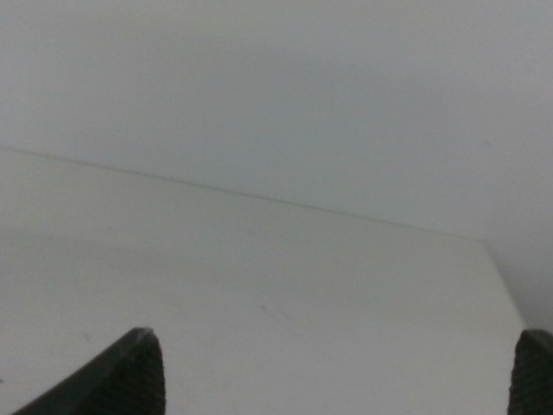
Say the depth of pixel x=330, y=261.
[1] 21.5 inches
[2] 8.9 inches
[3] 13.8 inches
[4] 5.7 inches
1

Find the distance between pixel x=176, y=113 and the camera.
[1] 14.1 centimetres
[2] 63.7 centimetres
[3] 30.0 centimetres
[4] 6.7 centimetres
2

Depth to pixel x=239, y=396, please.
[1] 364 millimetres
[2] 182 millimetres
1

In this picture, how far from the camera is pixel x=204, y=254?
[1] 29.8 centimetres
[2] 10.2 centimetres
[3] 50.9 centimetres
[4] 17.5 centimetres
3

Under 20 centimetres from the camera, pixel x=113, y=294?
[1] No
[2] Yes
1

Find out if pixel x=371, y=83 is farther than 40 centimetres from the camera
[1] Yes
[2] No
1

